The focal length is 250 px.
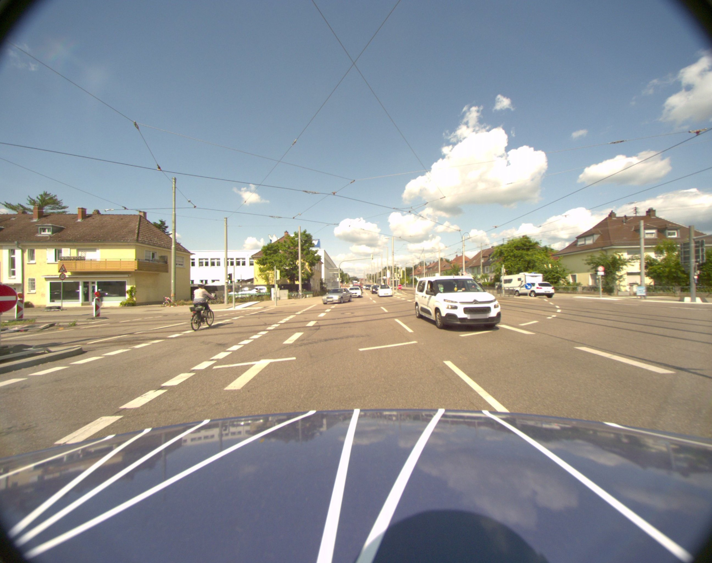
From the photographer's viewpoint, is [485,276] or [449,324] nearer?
[449,324]

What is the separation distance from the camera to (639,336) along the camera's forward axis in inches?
295

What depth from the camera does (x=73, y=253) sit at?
24.6m

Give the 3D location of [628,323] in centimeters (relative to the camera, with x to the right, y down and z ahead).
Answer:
(1044, 152, 964)

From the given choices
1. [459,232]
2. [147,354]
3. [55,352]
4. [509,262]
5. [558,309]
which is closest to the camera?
[147,354]

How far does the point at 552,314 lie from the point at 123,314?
2720 cm

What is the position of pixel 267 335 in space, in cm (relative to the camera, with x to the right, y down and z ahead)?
(-311, 177, 869)

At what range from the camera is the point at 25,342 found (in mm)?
8568

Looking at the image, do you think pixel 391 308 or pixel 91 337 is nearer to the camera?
pixel 91 337

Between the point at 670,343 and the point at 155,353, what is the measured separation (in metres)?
13.5

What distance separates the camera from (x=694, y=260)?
67.9 feet

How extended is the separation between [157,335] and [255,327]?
336 cm

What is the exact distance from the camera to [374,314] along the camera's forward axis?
1398 cm

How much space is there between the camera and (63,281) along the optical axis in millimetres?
24485

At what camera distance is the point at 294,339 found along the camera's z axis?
7.85 meters

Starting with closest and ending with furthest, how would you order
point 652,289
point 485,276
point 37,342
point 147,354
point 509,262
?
point 147,354 < point 37,342 < point 652,289 < point 509,262 < point 485,276

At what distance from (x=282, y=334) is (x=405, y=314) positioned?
23.6 feet

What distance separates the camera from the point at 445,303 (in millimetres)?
8307

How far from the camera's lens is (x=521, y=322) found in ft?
32.7

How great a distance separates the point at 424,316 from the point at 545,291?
21.0 meters

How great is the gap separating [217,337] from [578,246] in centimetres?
4941

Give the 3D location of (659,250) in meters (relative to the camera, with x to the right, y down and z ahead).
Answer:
(32.51, -3.66, 26.88)

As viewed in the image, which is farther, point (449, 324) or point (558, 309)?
point (558, 309)
